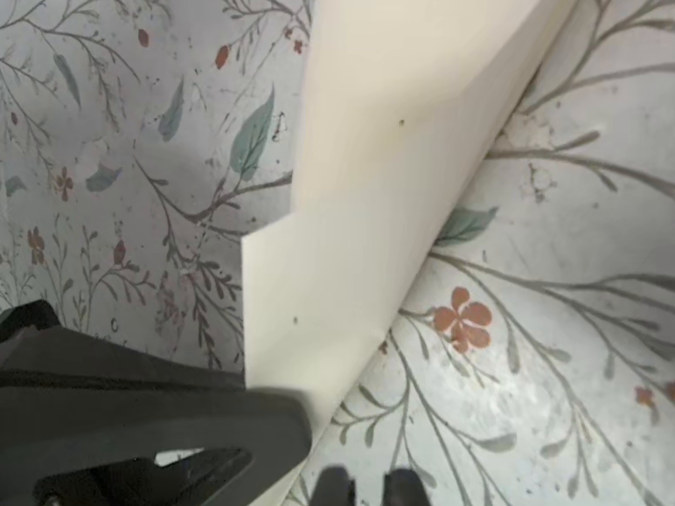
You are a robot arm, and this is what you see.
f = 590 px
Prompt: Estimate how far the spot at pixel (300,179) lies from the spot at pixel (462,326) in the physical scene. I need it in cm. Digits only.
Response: 6.2

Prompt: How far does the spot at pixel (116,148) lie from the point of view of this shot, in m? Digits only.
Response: 0.247

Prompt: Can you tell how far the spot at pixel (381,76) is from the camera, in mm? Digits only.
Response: 147

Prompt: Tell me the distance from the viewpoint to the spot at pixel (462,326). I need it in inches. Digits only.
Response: 5.8

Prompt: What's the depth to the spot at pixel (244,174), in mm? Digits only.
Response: 195

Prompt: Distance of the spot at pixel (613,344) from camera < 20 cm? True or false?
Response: True

